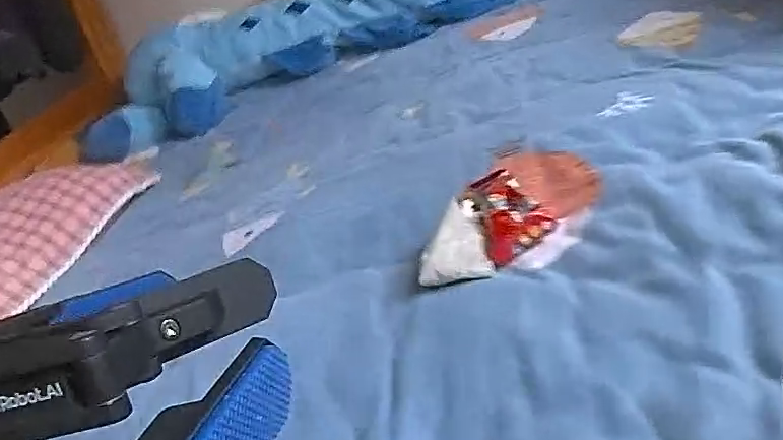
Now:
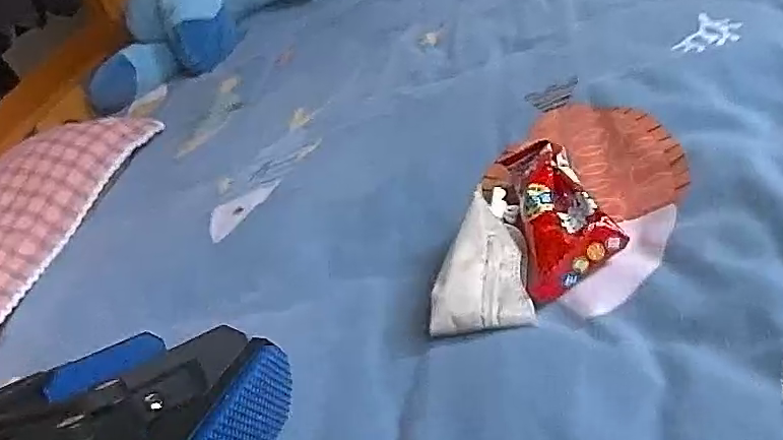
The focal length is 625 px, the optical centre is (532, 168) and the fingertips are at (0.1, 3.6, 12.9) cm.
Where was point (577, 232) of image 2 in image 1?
[522, 220]
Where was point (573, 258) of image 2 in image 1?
[519, 235]
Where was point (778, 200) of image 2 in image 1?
[659, 198]
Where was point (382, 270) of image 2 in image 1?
[377, 263]
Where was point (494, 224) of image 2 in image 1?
[464, 220]
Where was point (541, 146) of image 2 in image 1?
[499, 172]
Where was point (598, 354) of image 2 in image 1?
[537, 289]
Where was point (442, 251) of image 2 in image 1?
[427, 238]
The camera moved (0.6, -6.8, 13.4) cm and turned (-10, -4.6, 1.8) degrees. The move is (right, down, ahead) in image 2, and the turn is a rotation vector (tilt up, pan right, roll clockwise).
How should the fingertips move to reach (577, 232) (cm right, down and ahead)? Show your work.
Same point in image 1: (522, 220)
Lens distortion: small
Without the rotation = (522, 220) rotated by (10, 4.6, -1.8) degrees = (572, 110)
Parallax in y = 110 − 232 = -122 px
Pixels from centre = 110 − 168 = -58 px
Depth = (focal length × move down − pixels from centre × move ahead) ÷ parallax = (625 × (-6.8) − (-58) × 13.4) ÷ (-122) = (-4250 − (-777.2)) ÷ (-122) = -3472.8 ÷ (-122) = 28.5 cm
Right of the camera = (x − centre x) × depth ÷ focal length = (577 − 532) × 28.5 ÷ 625 = 2.1 cm
Down from the camera = (y − centre y) × depth ÷ focal length = (232 − 168) × 28.5 ÷ 625 = 2.9 cm
Offset = (right, down, depth) − fingertips = (2.1, 2.9, 28.5) − (0.1, 3.6, 12.9) = (2.0, -0.7, 15.6) cm
Between the fingers? no
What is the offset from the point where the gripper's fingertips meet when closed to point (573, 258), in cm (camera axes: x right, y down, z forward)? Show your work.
Same point in image 1: (519, 235)
Lens distortion: small
Without the rotation = (519, 235) rotated by (10, 4.6, -1.8) degrees = (570, 125)
Parallax in y = 125 − 258 = -133 px
Pixels from centre = 125 − 168 = -43 px
Depth = (focal length × move down − pixels from centre × move ahead) ÷ parallax = (625 × (-6.8) − (-43) × 13.4) ÷ (-133) = (-4250 − (-576.2)) ÷ (-133) = -3673.8 ÷ (-133) = 27.6 cm
Right of the camera = (x − centre x) × depth ÷ focal length = (573 − 532) × 27.6 ÷ 625 = 1.8 cm
Down from the camera = (y − centre y) × depth ÷ focal length = (258 − 168) × 27.6 ÷ 625 = 4.0 cm
Offset = (right, down, depth) − fingertips = (1.8, 4.0, 27.6) − (0.1, 3.6, 12.9) = (1.7, 0.4, 14.7) cm
Between the fingers? no
